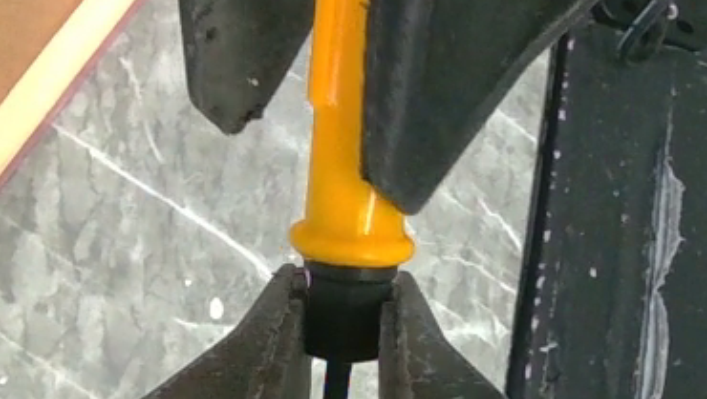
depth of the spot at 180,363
33.0 centimetres
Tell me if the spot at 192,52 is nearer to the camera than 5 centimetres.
no
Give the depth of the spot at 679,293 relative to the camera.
40.2 centimetres
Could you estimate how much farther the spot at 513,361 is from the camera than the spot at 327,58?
25.8 centimetres
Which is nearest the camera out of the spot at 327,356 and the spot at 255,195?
the spot at 327,356
